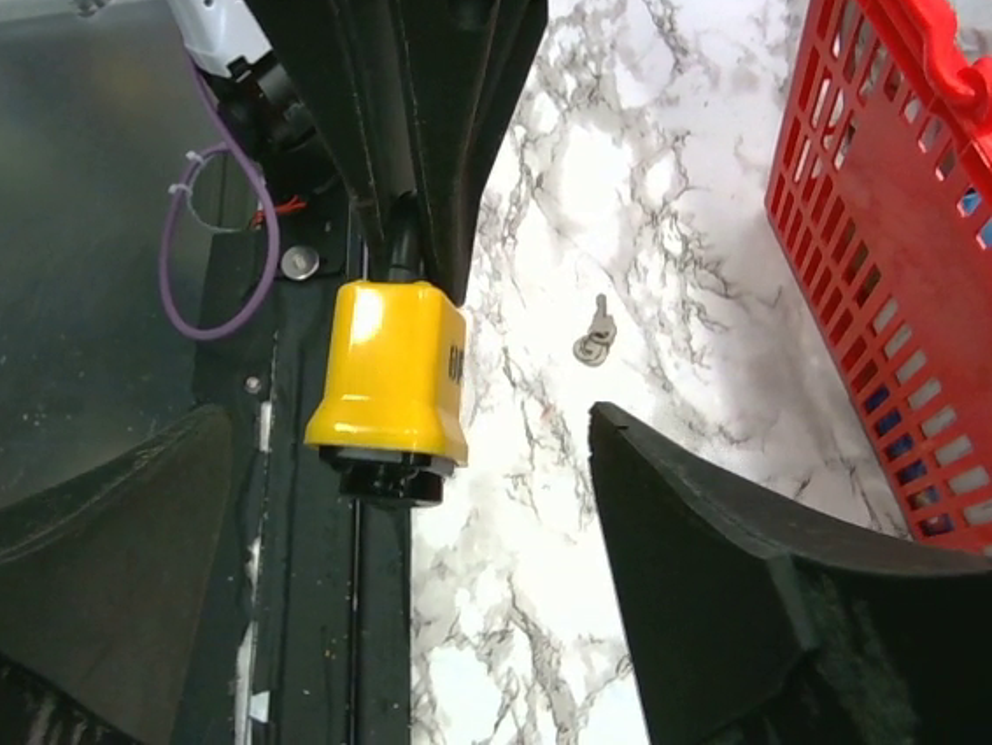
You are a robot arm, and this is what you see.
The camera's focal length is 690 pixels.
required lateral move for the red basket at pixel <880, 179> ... right
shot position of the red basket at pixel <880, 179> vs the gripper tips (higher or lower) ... higher
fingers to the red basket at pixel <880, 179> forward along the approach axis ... 18.1 centimetres
